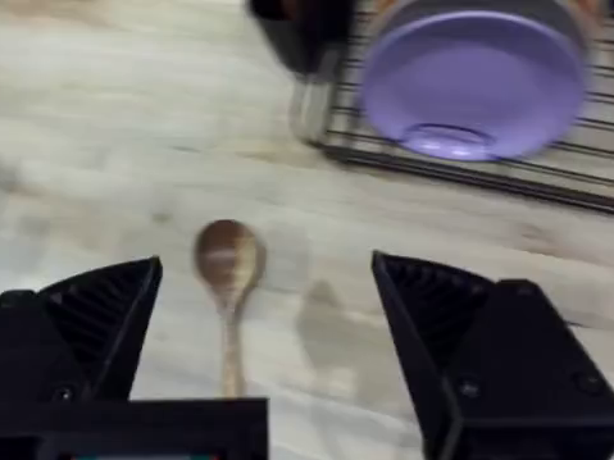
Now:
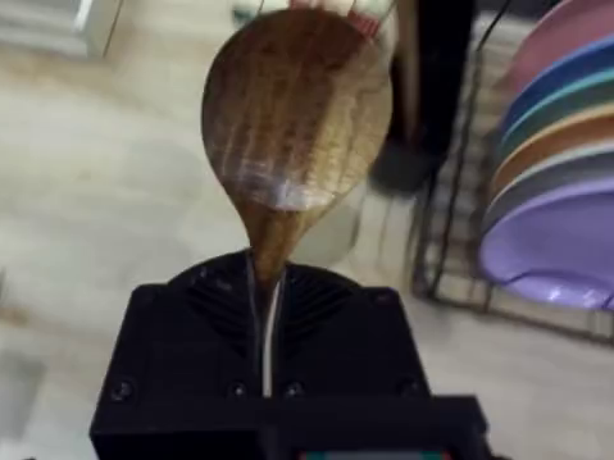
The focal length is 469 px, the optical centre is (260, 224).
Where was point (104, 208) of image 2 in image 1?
[85, 108]
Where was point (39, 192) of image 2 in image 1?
[39, 100]
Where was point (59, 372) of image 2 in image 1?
[56, 230]
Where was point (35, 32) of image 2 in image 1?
out of view
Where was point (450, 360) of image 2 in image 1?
[355, 211]
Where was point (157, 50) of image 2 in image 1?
out of view
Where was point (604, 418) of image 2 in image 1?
[492, 254]
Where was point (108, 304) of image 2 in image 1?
[89, 180]
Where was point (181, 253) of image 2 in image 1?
[141, 138]
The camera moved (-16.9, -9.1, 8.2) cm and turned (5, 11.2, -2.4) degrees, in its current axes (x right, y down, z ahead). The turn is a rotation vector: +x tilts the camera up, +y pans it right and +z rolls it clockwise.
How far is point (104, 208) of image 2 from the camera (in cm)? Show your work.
In image 1: (85, 108)
Lens distortion: small
Without the rotation = (85, 108) rotated by (-5, -11.2, 2.4) degrees = (-20, 132)
Disparity in x = -20 - 104 = -124 px
Pixels from centre = -20 - 260 = -280 px
Depth = (focal length × move right - pixels from centre × move ahead) / disparity = (469 × (-16.9) - (-280) × 8.2) / (-124) = (-7926.1 - (-2296)) / (-124) = -5630.1 / (-124) = 45.4 cm
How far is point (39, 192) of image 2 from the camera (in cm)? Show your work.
In image 1: (39, 100)
Lens distortion: small
Without the rotation = (39, 100) rotated by (-5, -11.2, 2.4) degrees = (-74, 119)
Disparity in x = -74 - 39 = -113 px
Pixels from centre = -74 - 260 = -334 px
Depth = (focal length × move right - pixels from centre × move ahead) / disparity = (469 × (-16.9) - (-334) × 8.2) / (-113) = (-7926.1 - (-2738.8)) / (-113) = -5187.3 / (-113) = 45.9 cm
